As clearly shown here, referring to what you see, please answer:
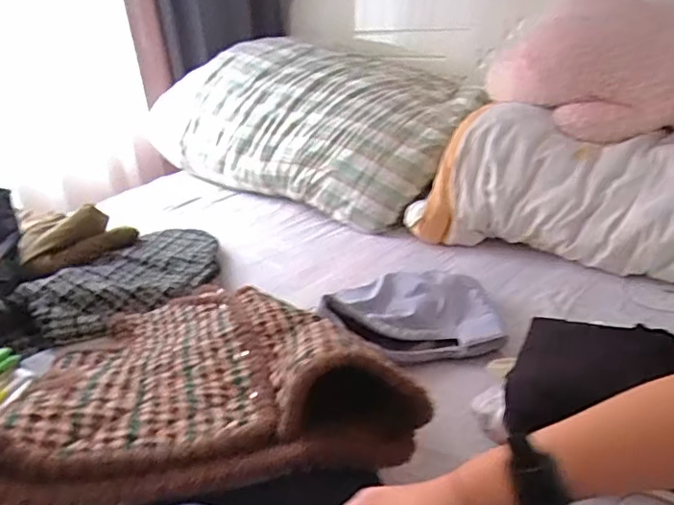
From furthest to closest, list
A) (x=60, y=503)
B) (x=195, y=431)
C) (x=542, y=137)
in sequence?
(x=542, y=137) → (x=195, y=431) → (x=60, y=503)

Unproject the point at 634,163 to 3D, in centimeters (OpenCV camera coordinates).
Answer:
(62.0, -18.5, 113.2)

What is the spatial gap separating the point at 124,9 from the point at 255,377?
1632 millimetres

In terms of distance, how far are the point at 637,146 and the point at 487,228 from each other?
355mm

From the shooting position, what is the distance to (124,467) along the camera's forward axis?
1.699 ft

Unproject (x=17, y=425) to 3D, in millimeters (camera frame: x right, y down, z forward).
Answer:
(-317, 172, 539)

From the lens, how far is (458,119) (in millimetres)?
1435

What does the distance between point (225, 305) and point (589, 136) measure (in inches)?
33.72

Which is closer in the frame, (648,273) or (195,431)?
(195,431)

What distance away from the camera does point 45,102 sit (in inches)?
79.23

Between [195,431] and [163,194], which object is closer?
[195,431]

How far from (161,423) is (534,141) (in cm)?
99.8

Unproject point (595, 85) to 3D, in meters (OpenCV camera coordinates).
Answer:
(0.565, -0.363, 1.185)

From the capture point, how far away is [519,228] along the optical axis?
3.906ft

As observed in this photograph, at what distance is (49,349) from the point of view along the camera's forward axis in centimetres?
97.2

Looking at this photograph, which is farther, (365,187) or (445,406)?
(365,187)

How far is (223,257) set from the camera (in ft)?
4.192

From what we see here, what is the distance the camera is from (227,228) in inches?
56.28

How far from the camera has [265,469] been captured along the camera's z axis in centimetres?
53.8

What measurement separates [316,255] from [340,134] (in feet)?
1.133

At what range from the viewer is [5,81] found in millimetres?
1964

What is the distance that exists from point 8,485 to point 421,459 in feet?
1.556

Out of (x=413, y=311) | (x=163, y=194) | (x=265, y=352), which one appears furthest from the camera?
(x=163, y=194)
